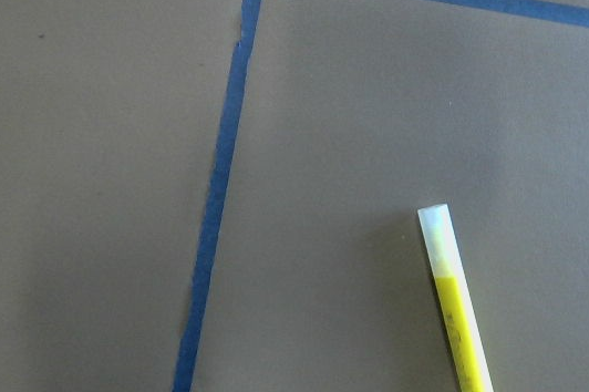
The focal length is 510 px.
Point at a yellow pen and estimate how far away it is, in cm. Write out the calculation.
Pixel: (435, 220)
Edge pixels: (447, 330), (476, 323)
Size in the image = sqrt((476 - 447)**2 + (330 - 323)**2) = 30 px
Real size ~ 1.5 cm
Distance from the camera = focal length * real size / size in the image = 510 * 1.5 / 30 = 25.5 cm
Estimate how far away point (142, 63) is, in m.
0.28
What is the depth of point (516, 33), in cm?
27.6
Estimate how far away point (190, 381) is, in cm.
27.1
